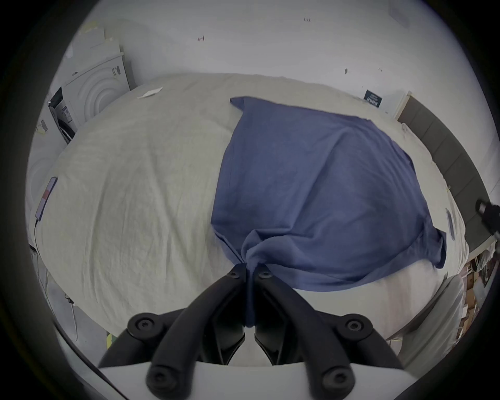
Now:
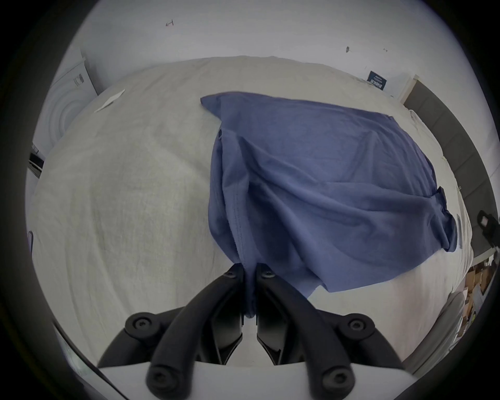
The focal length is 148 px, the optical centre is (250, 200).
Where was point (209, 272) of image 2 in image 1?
[231, 170]
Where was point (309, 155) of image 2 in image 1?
[295, 130]
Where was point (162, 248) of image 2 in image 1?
[204, 159]
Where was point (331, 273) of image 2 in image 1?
[306, 181]
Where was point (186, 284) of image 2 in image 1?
[216, 175]
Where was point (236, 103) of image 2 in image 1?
[253, 102]
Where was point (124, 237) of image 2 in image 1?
[176, 156]
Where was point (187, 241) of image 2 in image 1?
[221, 157]
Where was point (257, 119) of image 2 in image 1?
[265, 112]
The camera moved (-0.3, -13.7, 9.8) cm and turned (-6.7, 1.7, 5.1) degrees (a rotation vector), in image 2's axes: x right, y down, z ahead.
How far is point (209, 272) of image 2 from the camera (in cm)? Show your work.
Match in image 1: (231, 170)
Lens distortion: too large to triangulate
Estimated depth ~ 12.3 cm
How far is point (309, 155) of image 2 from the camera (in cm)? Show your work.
Match in image 1: (295, 130)
Lens distortion: too large to triangulate
Estimated depth ~ 17.9 cm
